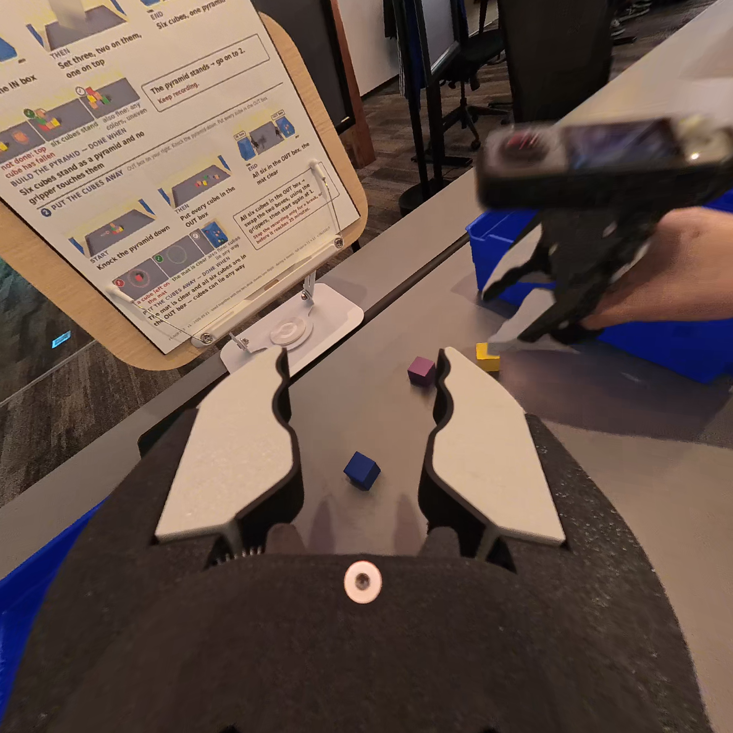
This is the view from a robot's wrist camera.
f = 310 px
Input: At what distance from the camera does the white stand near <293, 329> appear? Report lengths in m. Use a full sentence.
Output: The distance between the lens and the white stand near <293, 329> is 0.506 metres.
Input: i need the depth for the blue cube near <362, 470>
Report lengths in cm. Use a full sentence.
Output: The blue cube near <362, 470> appears at a camera distance of 31.3 centimetres.
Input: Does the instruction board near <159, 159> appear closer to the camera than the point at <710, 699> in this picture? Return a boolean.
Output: False
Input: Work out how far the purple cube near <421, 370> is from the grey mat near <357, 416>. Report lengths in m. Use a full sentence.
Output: The estimated distance from the grey mat near <357, 416> to the purple cube near <421, 370> is 0.098 metres.
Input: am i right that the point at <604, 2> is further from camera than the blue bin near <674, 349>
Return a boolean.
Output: True
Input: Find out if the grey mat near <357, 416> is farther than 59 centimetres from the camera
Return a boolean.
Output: False
